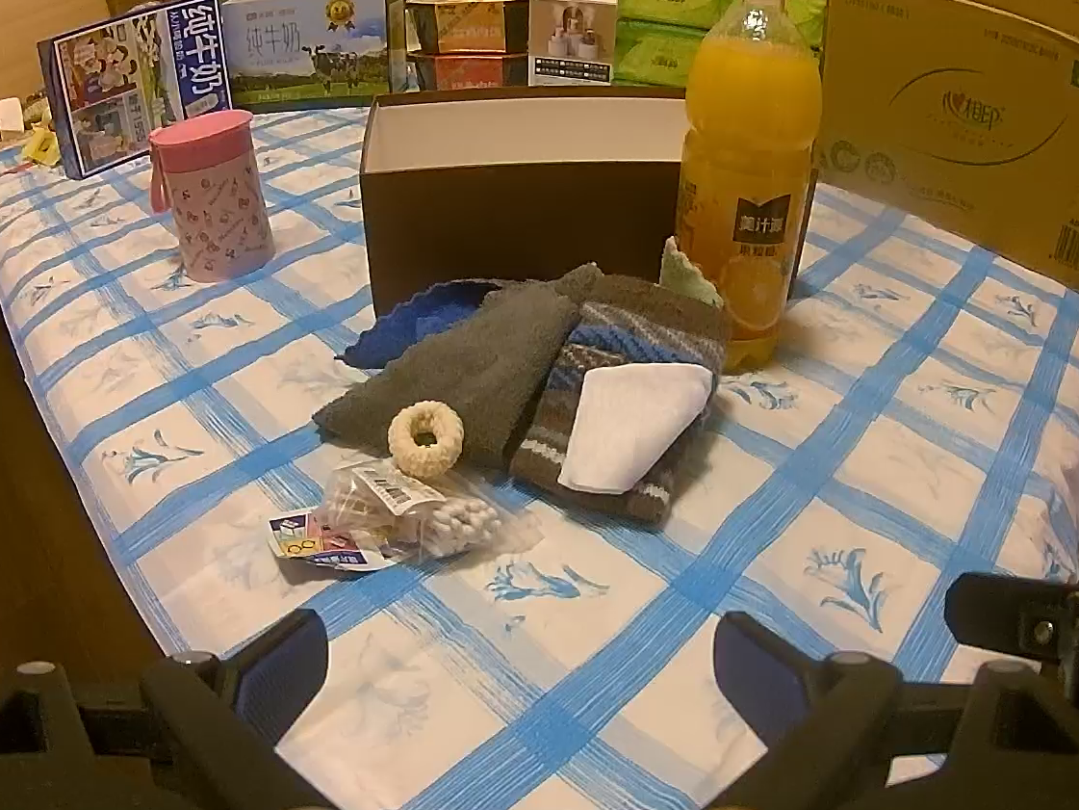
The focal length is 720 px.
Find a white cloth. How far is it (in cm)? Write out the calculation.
Pixel: (634, 407)
Opposite edges: (577, 412), (676, 437)
Span in the image = √((676 - 577)² + (437 - 412)²) = 102 px
Actual span ≈ 5.5 cm
Depth = focal length · actual span / span in the image = 720 · 5.5 / 102 = 38.8 cm
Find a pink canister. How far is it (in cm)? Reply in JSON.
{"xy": [206, 181], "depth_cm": 53.5}
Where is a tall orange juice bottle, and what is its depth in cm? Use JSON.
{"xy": [752, 91], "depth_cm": 37.6}
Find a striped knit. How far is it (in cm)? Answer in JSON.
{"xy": [629, 321], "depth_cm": 41.4}
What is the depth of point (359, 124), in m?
0.947
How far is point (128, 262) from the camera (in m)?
0.627
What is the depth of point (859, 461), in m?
0.417
